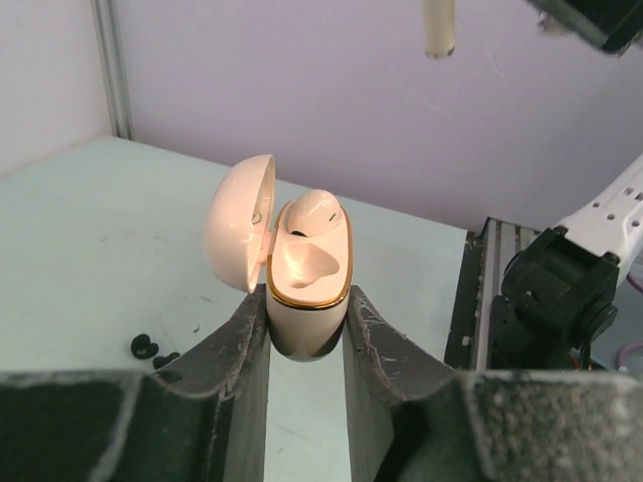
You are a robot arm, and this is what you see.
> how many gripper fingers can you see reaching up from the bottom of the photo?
there are two gripper fingers.
> What's the distance from my viewpoint to pixel 280,135? Give it in millimeters.
763 mm
> Which is closer: the open charging case at 309,272, the tabletop at 40,221?
the open charging case
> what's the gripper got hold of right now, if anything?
an open pale pink case with a gold rim
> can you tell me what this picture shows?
a gripper holds a small open pale pink case above a light table, with a few small black things on the table and part of a white and black robot arm off to the right.
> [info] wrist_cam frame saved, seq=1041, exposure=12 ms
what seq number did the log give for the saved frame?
1041
